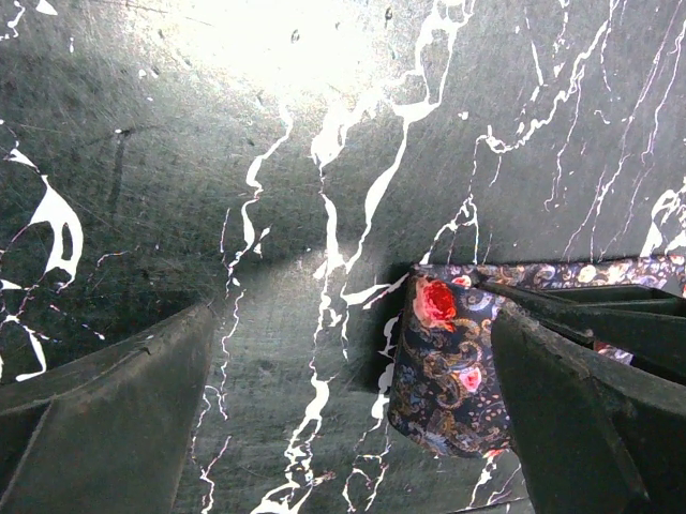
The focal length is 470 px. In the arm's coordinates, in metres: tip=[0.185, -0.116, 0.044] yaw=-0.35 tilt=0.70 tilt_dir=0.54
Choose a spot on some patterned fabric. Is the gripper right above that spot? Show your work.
Patterned fabric: pixel (447, 409)
Going straight down, the gripper lands at: (312, 282)
Offset right in the picture ≈ 0.036 m
Offset up in the picture ≈ -0.043 m
Picture right, in the arm's axes = (cos(yaw), sin(yaw)) = (cos(-0.35), sin(-0.35)) = (0.939, -0.343)
Picture up, in the arm's axes = (-sin(yaw), cos(yaw)) = (0.343, 0.939)
Move = offset right × picture right + offset up × picture up = 0.036 × (0.939, -0.343) + (-0.043) × (0.343, 0.939) = (0.019, -0.053) m
Target = tip + move = (0.185, -0.116) + (0.019, -0.053) = (0.204, -0.169) m
Length of the move = √(0.019² + (-0.053)²) = 0.056 m
Lined up (within 0.02 m)? 0.056 ≥ 0.02, so no
